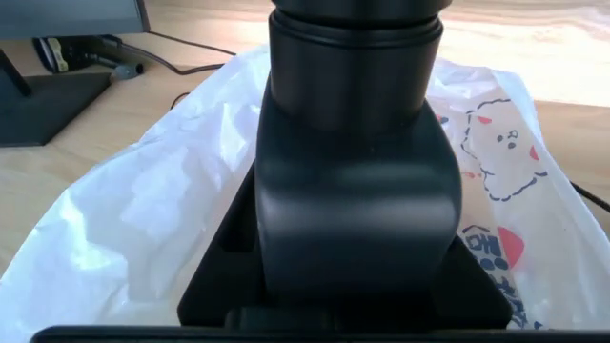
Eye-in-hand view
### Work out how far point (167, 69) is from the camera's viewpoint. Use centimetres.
51.9 cm.

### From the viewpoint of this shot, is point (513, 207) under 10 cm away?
No.

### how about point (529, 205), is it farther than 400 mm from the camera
No.

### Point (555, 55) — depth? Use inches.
13.6 in.

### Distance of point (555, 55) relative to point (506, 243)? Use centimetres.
27.9 cm.

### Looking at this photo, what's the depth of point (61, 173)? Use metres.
0.337 m.

